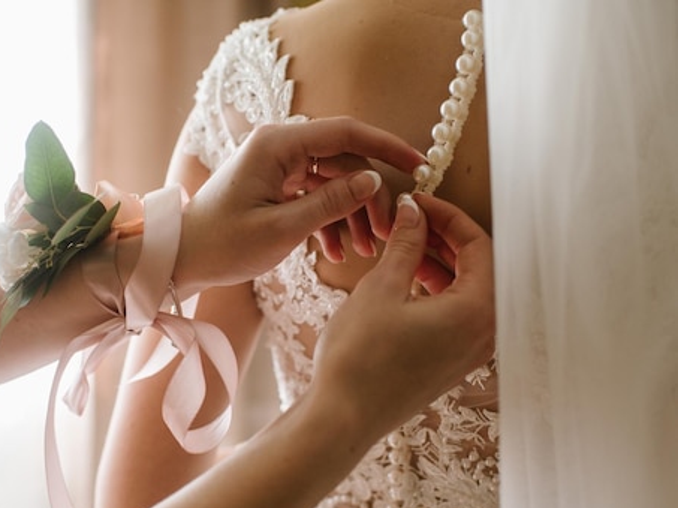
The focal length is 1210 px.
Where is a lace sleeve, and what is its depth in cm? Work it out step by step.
Pixel: (238, 93)
Edges: (201, 161), (283, 11)
Apparent span = √((283 − 201)² + (161 − 11)²) = 171 px
True span ≈ 13.0 cm
Distance = focal length × true span / apparent span = 1210 × 13.0 / 171 = 92.0 cm
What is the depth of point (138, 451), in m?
0.955
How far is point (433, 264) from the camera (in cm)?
80.1
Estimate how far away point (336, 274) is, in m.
0.879
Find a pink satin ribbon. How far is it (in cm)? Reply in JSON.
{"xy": [133, 321], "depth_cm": 81.4}
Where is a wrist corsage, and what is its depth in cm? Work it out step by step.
Pixel: (129, 303)
Edges: (39, 123), (186, 450)
Apparent span = √((186 − 39)² + (450 − 123)²) = 359 px
True span ≈ 24.1 cm
Distance = focal length × true span / apparent span = 1210 × 24.1 / 359 = 81.2 cm
